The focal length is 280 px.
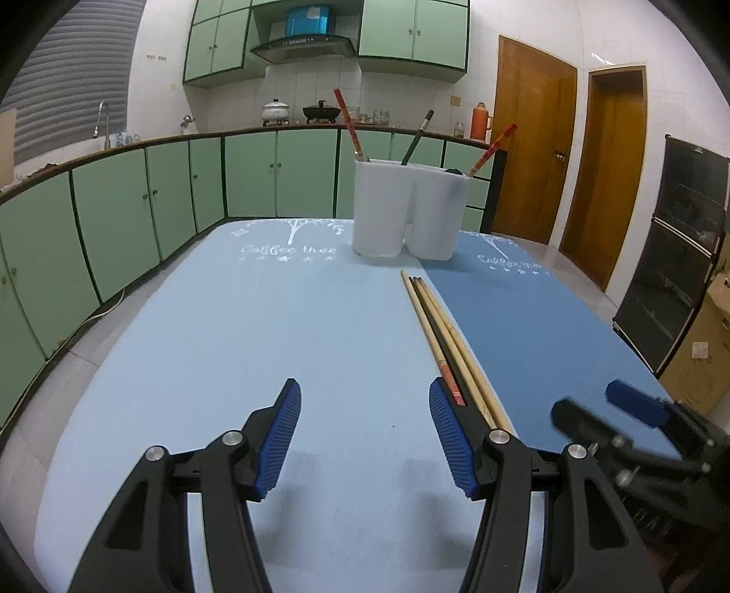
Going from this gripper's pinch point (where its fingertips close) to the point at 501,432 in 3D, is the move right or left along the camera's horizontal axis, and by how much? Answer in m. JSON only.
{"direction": "right", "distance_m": 0.043}

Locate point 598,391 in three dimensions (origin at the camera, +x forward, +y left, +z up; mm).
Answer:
(180, -212, -74)

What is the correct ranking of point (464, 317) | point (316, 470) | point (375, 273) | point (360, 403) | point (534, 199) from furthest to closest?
point (534, 199) → point (375, 273) → point (464, 317) → point (360, 403) → point (316, 470)

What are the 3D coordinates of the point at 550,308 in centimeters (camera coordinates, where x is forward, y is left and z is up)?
(29.4, -23.2, 0.2)

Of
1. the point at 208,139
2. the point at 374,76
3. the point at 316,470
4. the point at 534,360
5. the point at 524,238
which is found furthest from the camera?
the point at 524,238

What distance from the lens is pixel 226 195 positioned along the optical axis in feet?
6.377

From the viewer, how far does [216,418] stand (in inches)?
5.77

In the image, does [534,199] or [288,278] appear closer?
[288,278]

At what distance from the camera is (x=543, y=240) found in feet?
8.000

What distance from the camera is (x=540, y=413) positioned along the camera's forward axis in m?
0.165

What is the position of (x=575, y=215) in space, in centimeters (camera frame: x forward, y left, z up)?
(207.6, -209.1, 93.8)

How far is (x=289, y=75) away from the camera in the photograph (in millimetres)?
1766

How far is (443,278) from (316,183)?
6.023 feet

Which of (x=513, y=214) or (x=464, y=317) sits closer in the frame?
(x=464, y=317)

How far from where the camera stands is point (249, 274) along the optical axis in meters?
0.297

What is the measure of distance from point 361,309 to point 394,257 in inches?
5.28

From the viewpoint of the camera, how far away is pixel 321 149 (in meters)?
1.728

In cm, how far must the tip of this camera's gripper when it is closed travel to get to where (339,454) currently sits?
4.7

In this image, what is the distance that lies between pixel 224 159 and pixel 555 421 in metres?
2.400

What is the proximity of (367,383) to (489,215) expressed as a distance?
206.7cm

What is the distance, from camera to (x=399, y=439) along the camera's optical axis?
0.493ft

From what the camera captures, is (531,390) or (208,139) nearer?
(531,390)

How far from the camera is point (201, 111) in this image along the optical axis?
1842mm

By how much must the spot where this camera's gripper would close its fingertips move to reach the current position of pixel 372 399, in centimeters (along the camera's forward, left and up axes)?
(4.4, -0.6, -2.3)

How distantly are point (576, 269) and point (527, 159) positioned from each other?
1112 mm

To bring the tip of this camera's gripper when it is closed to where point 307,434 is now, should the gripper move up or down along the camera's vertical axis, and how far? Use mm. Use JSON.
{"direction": "down", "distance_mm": 37}

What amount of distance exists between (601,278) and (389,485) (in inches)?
104.98
